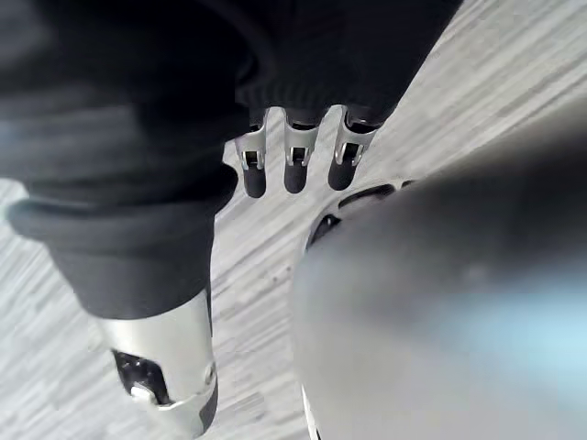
Distance between pixel <127, 364> and pixel <270, 312> please
I need it in metres. Digits only.

0.592

how far apart pixel <29, 281> and pixel <420, 385>
I need it in metres. Digits only.

1.444

In the actual world, pixel <375, 423> is how far from pixel <397, 123>? I need it in metres. Digits only.

0.558

How far does the camera sit from pixel <420, 385>? I need it in metres. Digits only.

0.097

Tell me which of pixel <295, 49> and pixel <270, 312> sits nearer to the lens.

pixel <295, 49>

